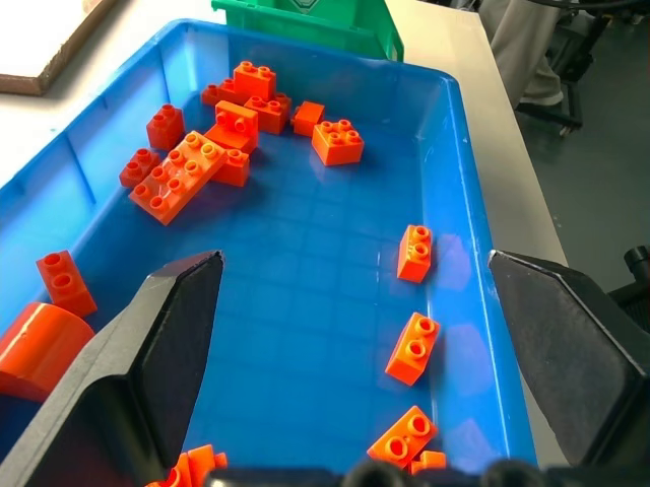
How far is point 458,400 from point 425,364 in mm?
24

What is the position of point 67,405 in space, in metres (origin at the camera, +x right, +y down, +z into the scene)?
(-0.036, 0.023, 0.056)

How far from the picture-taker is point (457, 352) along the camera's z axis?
186 millimetres

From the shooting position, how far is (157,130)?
0.919ft

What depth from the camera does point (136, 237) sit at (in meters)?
0.24

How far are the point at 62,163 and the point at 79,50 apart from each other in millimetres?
220

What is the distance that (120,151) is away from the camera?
257 mm

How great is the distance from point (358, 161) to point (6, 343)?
24.2 cm

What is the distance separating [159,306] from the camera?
7.0 cm

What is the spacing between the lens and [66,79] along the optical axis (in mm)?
322

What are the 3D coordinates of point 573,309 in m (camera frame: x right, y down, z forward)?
(0.043, 0.011, 0.069)

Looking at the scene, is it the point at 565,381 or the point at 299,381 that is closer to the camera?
the point at 565,381

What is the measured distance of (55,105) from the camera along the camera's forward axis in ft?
0.98

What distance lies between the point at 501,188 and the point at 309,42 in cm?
19.7

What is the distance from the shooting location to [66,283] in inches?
7.41

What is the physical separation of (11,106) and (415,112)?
310 millimetres

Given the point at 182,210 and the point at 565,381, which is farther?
the point at 182,210

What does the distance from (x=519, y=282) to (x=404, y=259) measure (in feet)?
0.50

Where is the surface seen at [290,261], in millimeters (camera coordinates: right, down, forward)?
(-21, 10, 245)

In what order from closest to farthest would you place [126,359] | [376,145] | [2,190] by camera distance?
[126,359]
[2,190]
[376,145]

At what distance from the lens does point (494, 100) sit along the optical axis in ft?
1.47

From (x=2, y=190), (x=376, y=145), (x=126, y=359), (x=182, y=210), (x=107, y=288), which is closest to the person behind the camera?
(x=126, y=359)

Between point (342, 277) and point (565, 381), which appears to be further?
point (342, 277)
